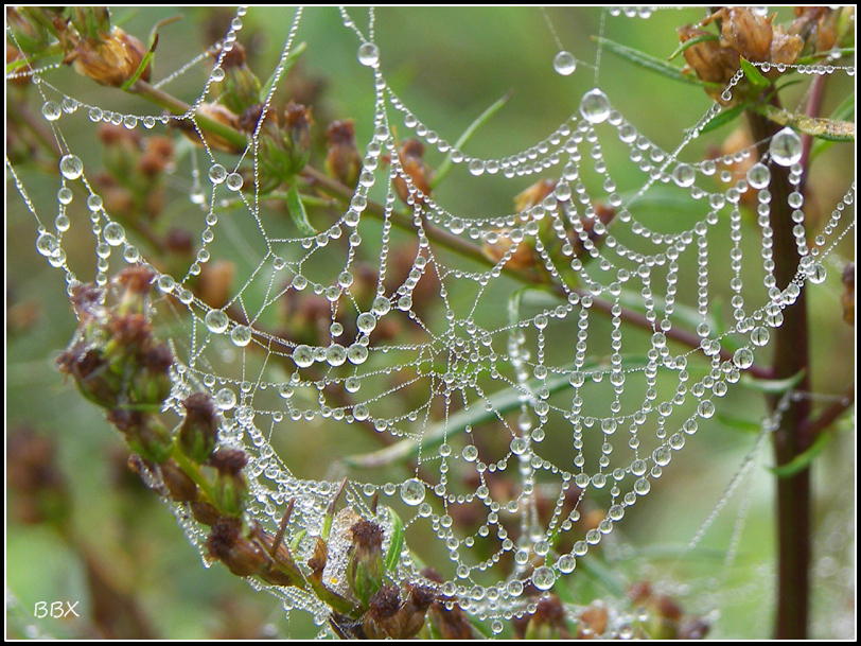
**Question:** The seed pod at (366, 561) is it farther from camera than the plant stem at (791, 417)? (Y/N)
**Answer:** N

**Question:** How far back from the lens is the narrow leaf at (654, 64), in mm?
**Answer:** 131 mm

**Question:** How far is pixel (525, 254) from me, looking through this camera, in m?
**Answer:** 0.141 m

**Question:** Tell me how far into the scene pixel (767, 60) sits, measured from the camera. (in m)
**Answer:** 0.127 m

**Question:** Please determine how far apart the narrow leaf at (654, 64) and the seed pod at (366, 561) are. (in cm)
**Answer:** 6.4 cm

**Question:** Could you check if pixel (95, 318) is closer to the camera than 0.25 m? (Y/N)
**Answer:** Y

